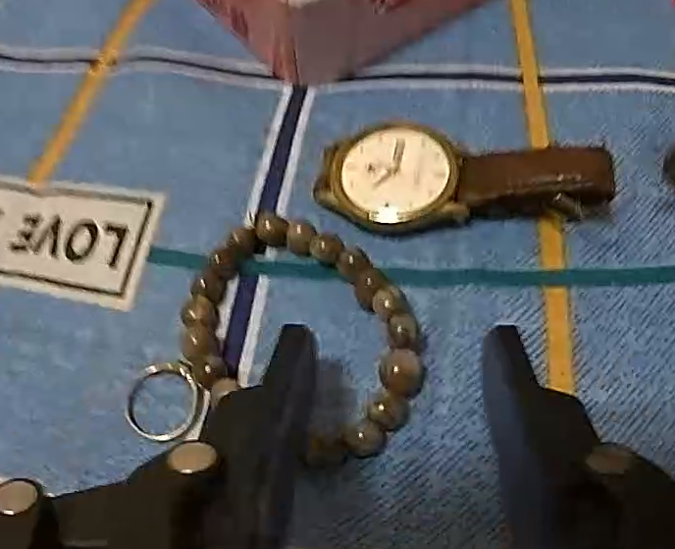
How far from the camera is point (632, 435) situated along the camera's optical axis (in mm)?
122

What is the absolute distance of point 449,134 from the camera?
0.587 feet

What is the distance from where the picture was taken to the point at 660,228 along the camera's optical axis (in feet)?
0.499

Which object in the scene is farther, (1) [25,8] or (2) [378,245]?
(1) [25,8]

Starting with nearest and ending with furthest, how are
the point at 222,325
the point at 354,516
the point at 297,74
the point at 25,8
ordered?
the point at 354,516
the point at 222,325
the point at 297,74
the point at 25,8

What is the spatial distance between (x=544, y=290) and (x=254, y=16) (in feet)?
0.421

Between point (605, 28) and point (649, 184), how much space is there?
80mm

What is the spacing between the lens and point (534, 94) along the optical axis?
18.6 centimetres

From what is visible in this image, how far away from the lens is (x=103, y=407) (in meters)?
0.136

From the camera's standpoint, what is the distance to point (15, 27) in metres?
0.216

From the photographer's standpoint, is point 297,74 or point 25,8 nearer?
point 297,74

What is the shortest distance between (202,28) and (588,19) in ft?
0.499

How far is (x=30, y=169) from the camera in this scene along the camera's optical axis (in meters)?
0.178

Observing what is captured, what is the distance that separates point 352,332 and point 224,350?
3.2cm

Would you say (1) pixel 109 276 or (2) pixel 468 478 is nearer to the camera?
(2) pixel 468 478

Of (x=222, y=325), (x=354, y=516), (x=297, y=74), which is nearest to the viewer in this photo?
(x=354, y=516)

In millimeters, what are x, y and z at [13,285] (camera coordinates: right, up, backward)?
(-92, -6, -154)

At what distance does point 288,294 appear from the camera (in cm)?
15.2

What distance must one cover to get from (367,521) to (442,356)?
4.3cm

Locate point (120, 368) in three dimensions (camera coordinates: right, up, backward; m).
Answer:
(-0.054, -0.024, -0.142)

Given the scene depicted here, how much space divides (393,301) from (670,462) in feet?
0.248

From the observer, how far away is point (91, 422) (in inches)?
5.24

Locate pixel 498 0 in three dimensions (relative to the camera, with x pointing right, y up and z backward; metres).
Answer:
(0.064, 0.108, -0.217)
